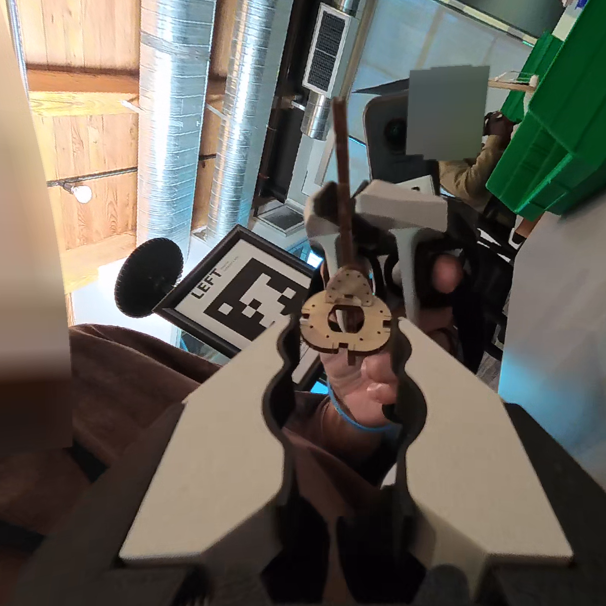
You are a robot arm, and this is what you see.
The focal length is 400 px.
Looking at this photo, what's the depth of point <297, 442>, in cm? Reply in plain English.
=> Measured from the camera, point <297, 442> is 36.1 cm away.
Estimate depth: the flat round wooden disc at <344, 323>. Report lengths in cm. Reply in plain English.
=> The distance between the camera and the flat round wooden disc at <344, 323> comes out to 15.3 cm.
I'm trying to figure out if point <142, 589> or point <382, 176> is closer to the camera. Which? Reply in plain English.
=> Of point <142, 589> and point <382, 176>, nearest the camera position is point <142, 589>.
Please report the distance between the lens and point <304, 500>. Report lengths in cm. Reply in plain English.
=> Point <304, 500> appears at a camera distance of 29.6 cm.
What depth would a depth sensor at the camera report for point <119, 441>, in cm? Reply in plain English.
=> Along the camera's viewing axis, point <119, 441> is 32.6 cm out.
